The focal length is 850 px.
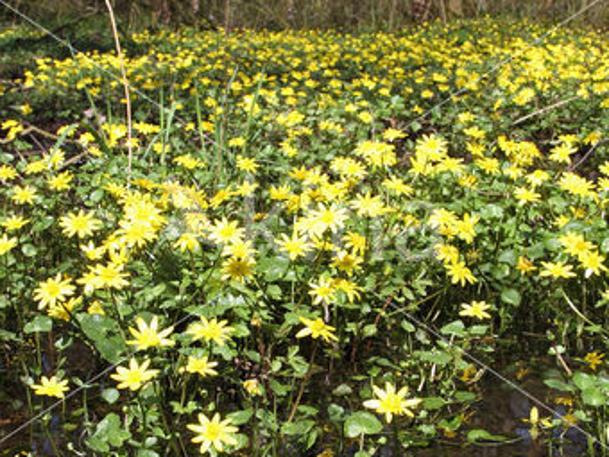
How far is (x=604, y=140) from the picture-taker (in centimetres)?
440

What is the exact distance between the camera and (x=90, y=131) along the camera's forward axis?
4157 millimetres

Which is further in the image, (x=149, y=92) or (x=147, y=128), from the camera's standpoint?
(x=149, y=92)

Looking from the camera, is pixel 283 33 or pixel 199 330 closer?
pixel 199 330

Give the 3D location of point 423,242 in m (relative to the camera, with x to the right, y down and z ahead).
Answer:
(0.37, 0.04, 2.65)

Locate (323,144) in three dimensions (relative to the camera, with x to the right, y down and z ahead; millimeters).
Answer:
(93, -416, 4216)

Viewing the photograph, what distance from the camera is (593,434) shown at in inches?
79.5

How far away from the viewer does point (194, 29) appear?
35.0 ft

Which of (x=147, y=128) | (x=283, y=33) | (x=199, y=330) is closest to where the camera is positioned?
(x=199, y=330)

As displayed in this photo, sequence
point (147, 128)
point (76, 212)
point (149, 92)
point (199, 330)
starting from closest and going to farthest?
point (199, 330) → point (76, 212) → point (147, 128) → point (149, 92)

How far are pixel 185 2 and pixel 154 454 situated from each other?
11433mm

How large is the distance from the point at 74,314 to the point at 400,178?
1.55 meters

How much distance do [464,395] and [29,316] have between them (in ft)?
4.36

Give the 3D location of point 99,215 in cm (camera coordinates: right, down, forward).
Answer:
(-68, -4, 282)

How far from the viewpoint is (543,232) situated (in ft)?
8.88

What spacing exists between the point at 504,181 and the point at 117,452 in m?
2.12

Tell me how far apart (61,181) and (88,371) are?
30.8 inches

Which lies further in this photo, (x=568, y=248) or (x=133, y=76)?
(x=133, y=76)

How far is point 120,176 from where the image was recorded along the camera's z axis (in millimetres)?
3273

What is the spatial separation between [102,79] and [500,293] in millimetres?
3408

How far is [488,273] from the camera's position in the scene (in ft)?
9.04

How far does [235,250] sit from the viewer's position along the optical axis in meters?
2.02

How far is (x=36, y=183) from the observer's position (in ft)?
10.8
